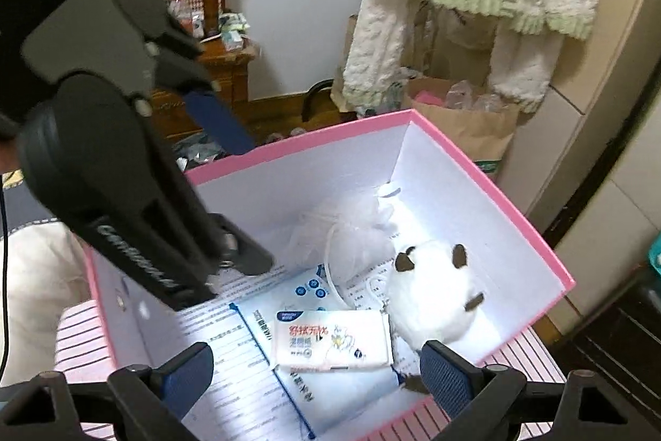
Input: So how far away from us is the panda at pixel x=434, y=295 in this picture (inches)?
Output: The camera is 10.9 inches from the panda at pixel x=434, y=295.
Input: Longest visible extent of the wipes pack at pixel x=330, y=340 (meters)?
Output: I'd say 0.084 meters.
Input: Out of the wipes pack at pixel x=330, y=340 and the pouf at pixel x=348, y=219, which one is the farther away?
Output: The pouf is farther.
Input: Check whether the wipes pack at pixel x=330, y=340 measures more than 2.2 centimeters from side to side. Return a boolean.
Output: true
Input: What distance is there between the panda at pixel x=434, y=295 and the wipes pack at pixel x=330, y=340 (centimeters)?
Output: About 8.1 centimeters.
